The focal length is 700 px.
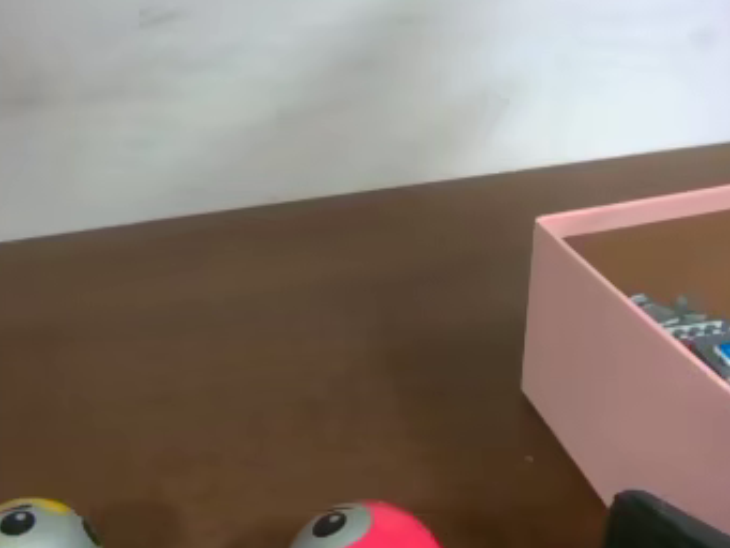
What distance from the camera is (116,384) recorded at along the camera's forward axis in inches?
15.92

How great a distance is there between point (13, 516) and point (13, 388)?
0.611ft

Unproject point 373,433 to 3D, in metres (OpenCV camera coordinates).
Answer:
(0.003, 0.082, 0.361)

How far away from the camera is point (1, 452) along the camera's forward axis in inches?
13.97

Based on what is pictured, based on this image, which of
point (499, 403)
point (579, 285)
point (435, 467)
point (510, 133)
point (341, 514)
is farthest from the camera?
point (510, 133)

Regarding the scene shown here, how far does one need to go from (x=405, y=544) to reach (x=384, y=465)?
105 millimetres

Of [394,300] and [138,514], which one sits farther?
[394,300]

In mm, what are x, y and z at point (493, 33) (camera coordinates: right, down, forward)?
(105, -201, 600)

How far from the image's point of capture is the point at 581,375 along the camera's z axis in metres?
0.323

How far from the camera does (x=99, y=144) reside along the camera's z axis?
0.571m

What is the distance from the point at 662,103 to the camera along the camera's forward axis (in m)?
0.661

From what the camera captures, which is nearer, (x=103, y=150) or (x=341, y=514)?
(x=341, y=514)

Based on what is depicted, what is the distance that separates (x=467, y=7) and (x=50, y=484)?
477 millimetres

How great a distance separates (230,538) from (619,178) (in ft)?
1.549

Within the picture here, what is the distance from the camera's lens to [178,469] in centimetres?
34.2

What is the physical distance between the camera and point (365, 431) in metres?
0.362

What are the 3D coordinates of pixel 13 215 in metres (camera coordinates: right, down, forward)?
(-0.311, -0.053, 0.583)

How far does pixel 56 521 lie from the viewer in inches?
9.66

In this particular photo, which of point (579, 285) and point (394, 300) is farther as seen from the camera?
point (394, 300)

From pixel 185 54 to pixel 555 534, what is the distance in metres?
0.445

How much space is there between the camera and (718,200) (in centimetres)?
35.3

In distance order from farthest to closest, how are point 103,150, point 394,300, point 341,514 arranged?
point 103,150, point 394,300, point 341,514

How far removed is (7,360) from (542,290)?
33.4 centimetres
